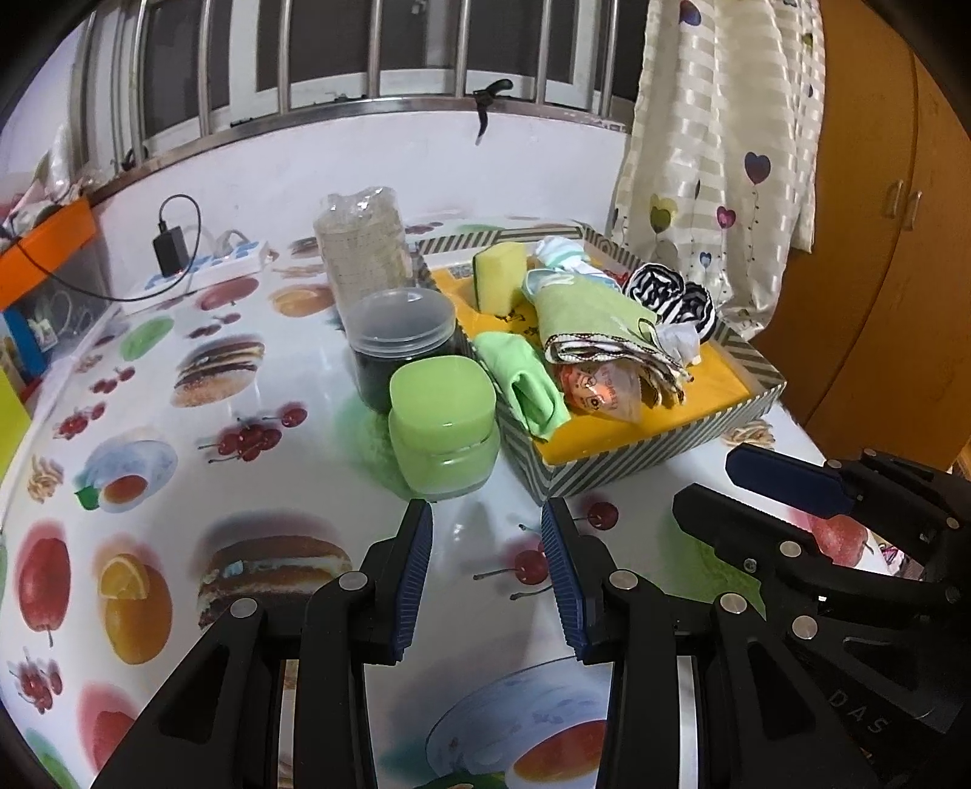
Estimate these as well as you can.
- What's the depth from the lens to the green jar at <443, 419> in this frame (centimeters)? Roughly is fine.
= 16
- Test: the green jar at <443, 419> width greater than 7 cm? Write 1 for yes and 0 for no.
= 0
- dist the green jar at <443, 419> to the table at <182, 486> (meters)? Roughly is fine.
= 0.19
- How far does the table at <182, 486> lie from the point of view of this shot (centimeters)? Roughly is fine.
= 18
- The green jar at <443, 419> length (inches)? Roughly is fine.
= 3
